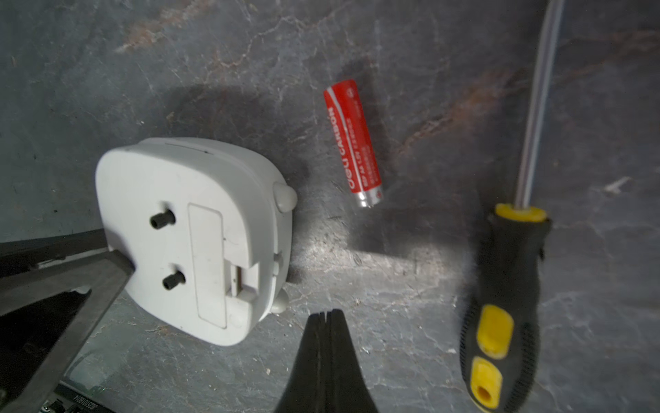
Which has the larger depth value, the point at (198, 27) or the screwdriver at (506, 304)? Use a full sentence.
Comparing how far the point at (198, 27) and the screwdriver at (506, 304) are from the camera, the farther is the point at (198, 27).
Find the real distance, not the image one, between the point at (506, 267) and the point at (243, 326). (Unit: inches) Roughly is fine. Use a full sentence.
distance from the point at (506, 267) to the point at (243, 326) is roughly 4 inches
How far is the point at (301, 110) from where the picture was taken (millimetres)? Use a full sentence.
Looking through the camera, the point at (301, 110) is about 108 millimetres away.
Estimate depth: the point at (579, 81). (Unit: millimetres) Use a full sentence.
The distance between the lens and the point at (579, 81) is 76 millimetres.
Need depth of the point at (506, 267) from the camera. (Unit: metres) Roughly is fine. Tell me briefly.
The point at (506, 267) sits 0.08 metres from the camera.
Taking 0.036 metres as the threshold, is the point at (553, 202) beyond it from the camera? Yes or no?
yes
